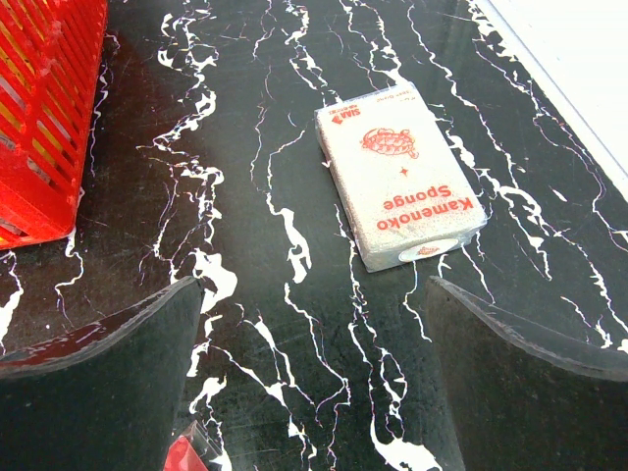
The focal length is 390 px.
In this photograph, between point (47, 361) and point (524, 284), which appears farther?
point (524, 284)

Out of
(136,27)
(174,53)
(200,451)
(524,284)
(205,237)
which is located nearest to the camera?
(200,451)

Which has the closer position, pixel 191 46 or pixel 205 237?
pixel 205 237

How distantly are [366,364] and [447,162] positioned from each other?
0.400 ft

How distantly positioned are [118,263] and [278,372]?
0.123 m

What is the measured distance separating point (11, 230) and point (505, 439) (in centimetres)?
26.4

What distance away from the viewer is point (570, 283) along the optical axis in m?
0.213

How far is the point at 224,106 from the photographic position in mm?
297

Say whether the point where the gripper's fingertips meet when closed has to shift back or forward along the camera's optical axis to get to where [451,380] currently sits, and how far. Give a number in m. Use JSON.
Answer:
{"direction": "back", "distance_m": 0.031}

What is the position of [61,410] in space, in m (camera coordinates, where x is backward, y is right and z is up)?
(-0.066, -0.045, -0.030)

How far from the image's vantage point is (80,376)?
0.072m

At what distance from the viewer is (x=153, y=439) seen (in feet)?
0.341

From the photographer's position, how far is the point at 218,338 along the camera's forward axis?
212mm

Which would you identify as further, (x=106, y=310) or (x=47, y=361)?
(x=106, y=310)

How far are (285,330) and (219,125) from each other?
0.166 meters

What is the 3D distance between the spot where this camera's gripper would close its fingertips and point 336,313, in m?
0.070

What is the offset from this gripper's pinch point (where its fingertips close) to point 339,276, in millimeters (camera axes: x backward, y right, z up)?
(-76, 14, -2)

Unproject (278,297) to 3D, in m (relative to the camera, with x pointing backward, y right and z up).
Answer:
(-0.221, -0.023, -0.033)

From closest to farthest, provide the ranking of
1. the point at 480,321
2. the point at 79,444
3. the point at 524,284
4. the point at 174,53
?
the point at 79,444
the point at 480,321
the point at 524,284
the point at 174,53

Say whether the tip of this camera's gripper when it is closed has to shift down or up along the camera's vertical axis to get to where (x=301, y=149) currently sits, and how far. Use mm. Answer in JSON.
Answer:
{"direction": "up", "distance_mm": 83}

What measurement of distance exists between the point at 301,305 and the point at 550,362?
15.7 cm

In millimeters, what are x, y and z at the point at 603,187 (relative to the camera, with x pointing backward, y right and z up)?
(-241, 182, 33)

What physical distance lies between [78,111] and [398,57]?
9.73 inches

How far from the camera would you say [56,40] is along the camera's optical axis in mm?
255

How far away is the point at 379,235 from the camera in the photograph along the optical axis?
206mm

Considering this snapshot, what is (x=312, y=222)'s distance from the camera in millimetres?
243

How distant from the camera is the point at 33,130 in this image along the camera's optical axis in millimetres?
212
